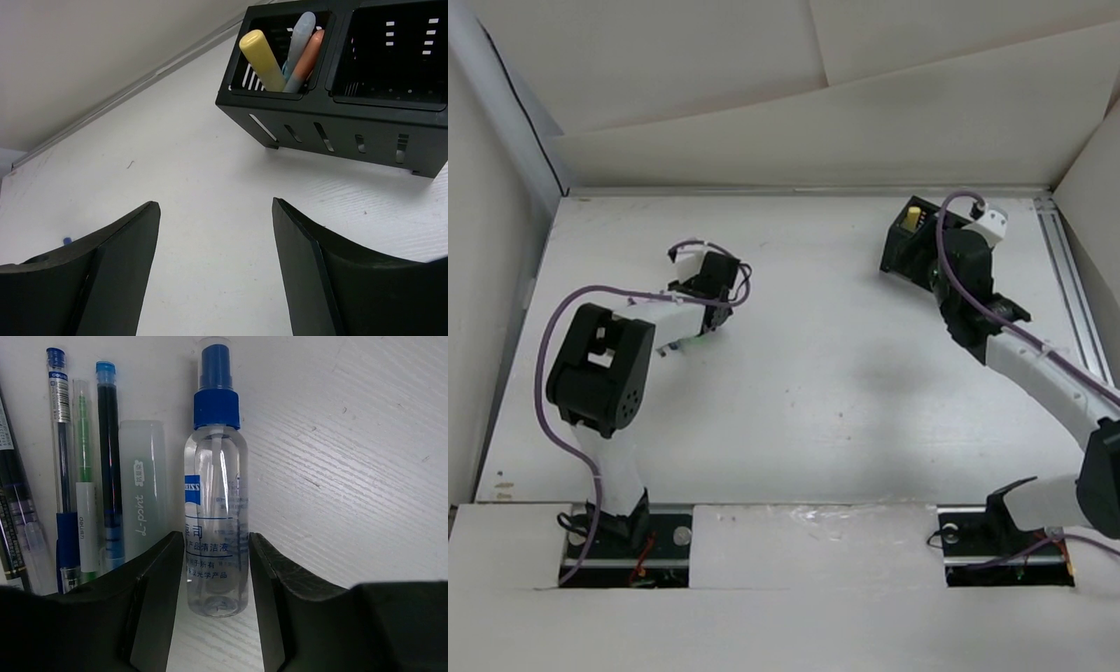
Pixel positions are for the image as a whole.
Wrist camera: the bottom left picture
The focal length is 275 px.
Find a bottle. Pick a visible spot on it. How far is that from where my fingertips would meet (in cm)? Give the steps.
Where the fingertips would meet: pixel (215, 537), depth: about 14.9 cm
Bottle: pixel (216, 476), depth: about 12.6 cm
Forward = object depth - fingertip depth = 12.6 - 14.9 = -2.3 cm
Right of the fingertips: about 0.1 cm
Down from the fingertips: about -3.1 cm
Straight-line distance = sqrt(forward^2 + right^2 + down^2) = sqrt((-2.3)^2 + 0.1^2 + (-3.1)^2) = 3.9 cm
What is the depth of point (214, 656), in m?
0.16
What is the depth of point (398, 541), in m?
0.16
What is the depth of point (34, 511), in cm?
14.5
